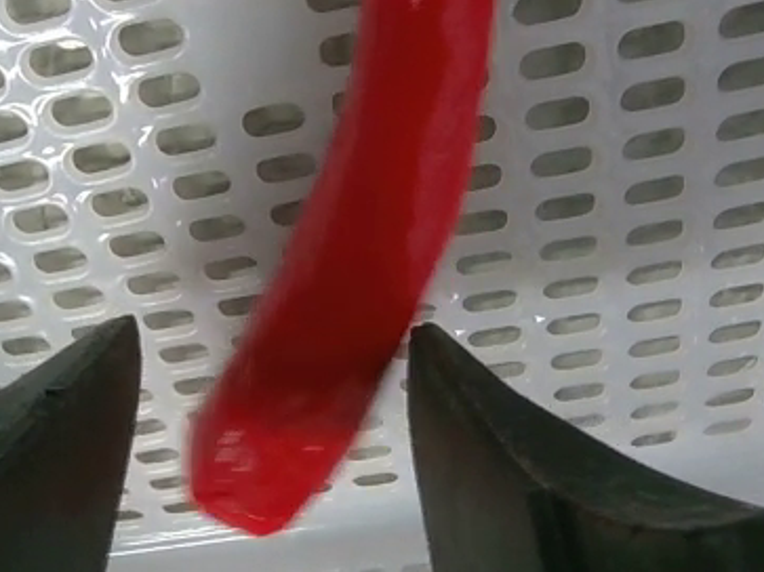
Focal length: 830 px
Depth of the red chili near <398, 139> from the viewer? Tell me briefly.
Depth: 0.12 metres.
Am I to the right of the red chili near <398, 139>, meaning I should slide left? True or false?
false
